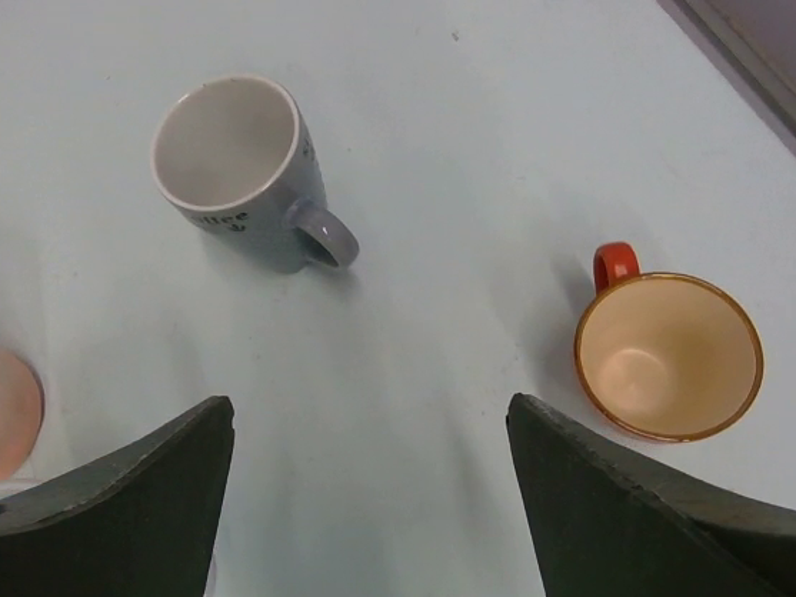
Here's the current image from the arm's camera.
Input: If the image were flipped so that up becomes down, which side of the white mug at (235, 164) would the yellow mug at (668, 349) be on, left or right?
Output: Right
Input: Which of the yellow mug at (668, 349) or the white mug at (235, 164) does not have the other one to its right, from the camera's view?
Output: The yellow mug
